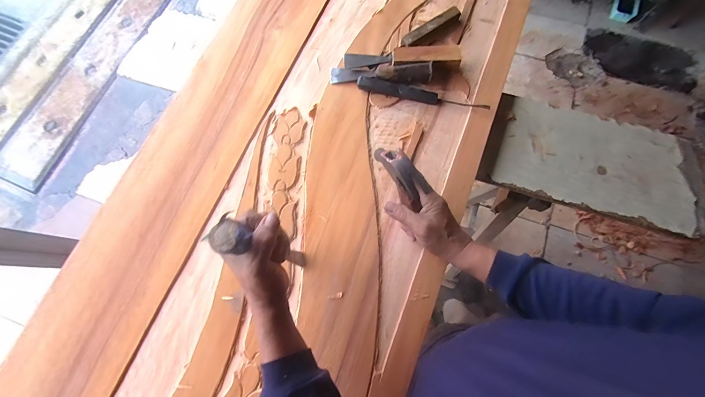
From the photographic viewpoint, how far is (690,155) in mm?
542

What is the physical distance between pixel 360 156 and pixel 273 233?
0.265m

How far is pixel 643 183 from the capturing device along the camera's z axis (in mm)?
536

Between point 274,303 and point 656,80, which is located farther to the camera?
point 656,80

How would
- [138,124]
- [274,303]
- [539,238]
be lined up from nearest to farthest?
1. [274,303]
2. [539,238]
3. [138,124]

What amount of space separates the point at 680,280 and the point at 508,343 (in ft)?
5.390

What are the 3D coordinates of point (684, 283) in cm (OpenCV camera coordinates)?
(146.7, 37.6, 130.9)

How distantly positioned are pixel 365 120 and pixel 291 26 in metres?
0.266

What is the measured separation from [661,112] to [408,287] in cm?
195.1

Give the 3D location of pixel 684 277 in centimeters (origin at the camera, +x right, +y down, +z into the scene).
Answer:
(148.3, 35.1, 132.3)

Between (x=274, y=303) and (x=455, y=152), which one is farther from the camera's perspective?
(x=455, y=152)

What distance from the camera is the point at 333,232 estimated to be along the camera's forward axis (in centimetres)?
50.3

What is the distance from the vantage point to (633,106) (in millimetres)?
1563

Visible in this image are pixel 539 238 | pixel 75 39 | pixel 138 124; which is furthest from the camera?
pixel 75 39

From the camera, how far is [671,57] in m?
1.639

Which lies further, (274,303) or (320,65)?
(320,65)

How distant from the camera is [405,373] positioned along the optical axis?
0.440 m

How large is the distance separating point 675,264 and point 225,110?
1935mm

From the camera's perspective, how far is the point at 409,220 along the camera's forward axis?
43.4 cm

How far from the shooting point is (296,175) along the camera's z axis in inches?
21.16

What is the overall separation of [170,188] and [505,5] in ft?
2.503

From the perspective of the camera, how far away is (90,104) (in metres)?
1.639

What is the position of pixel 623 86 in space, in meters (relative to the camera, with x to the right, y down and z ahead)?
(1.468, -0.609, 1.607)
